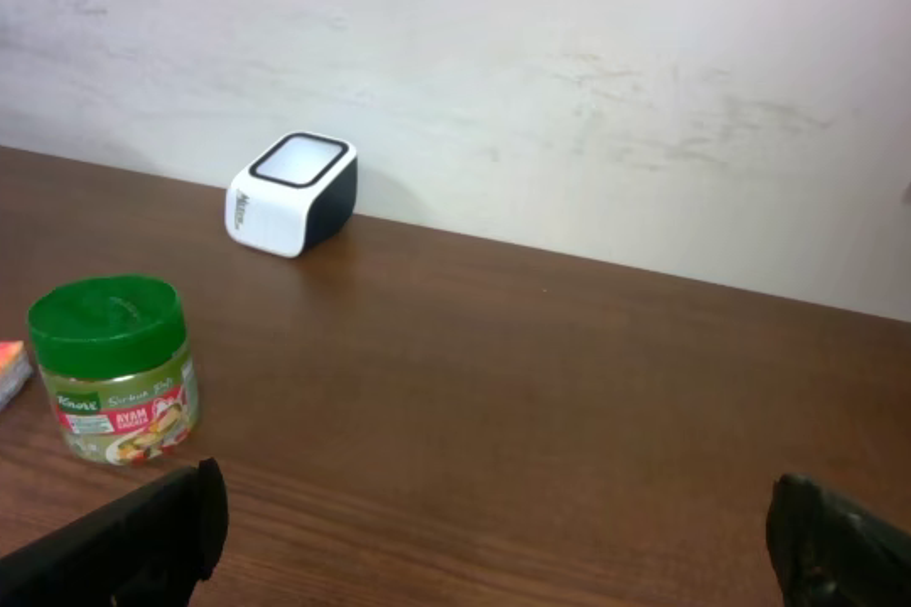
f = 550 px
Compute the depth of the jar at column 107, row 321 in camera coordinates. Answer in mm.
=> roughly 267 mm
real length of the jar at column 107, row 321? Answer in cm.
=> roughly 9.9 cm
